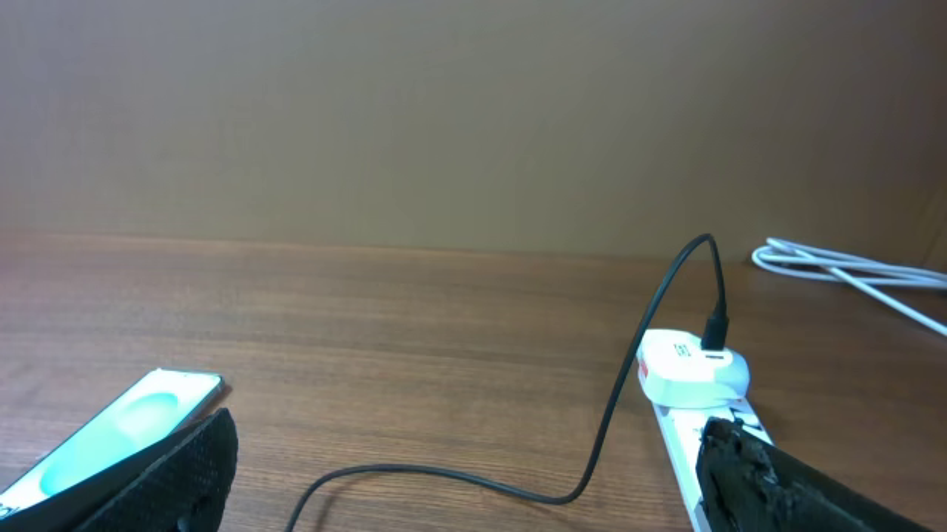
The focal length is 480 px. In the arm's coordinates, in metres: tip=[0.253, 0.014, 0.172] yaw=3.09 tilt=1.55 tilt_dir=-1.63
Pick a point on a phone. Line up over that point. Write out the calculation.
Phone: pixel (172, 393)
Where the gripper would land: below the image
Error right in the image: about -0.228 m
Error up in the image: about 0.218 m
Image right, in the arm's axes = (cos(yaw), sin(yaw)) = (cos(3.09), sin(3.09)) = (-0.999, 0.052)
Image up, in the arm's axes = (-sin(yaw), cos(yaw)) = (-0.052, -0.999)
Move = error right * image right + error up * image up = -0.228 * (-0.999, 0.052) + 0.218 * (-0.052, -0.999) = (0.216, -0.230) m
New position = tip + move = (0.253, 0.014) + (0.216, -0.230) = (0.469, -0.216) m
Distance to move = sqrt(0.216^2 + (-0.230)^2) = 0.316 m
Lined up before the move (within 0.02 m)? 0.316 >= 0.02, so no
